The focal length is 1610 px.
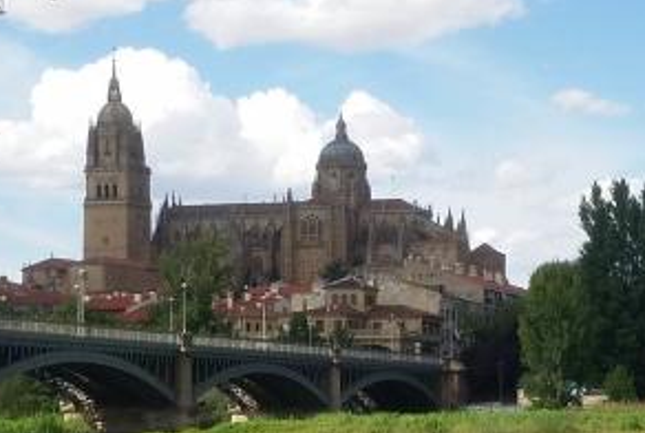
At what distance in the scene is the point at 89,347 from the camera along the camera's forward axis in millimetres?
77009

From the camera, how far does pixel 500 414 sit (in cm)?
7947

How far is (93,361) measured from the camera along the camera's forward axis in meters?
74.9

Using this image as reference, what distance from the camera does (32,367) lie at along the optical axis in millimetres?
72287

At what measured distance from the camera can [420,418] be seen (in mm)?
79259
